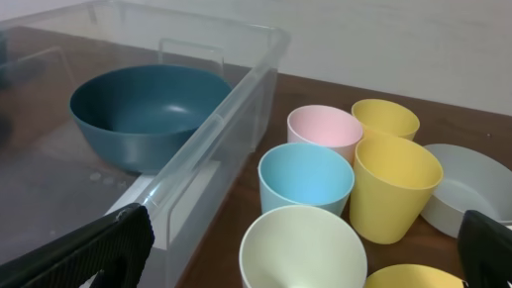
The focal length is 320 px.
- pre-approach fingertip alignment for the yellow bowl at <405, 279>: right: 7.6 cm, down: 13.2 cm
- lateral correction for the yellow cup at <396, 166>: right
- end effector tip to the container at <55, 186> distance: 32.6 cm
- the light blue cup at <306, 172> lateral position vs fingertips: right: 0.5 cm
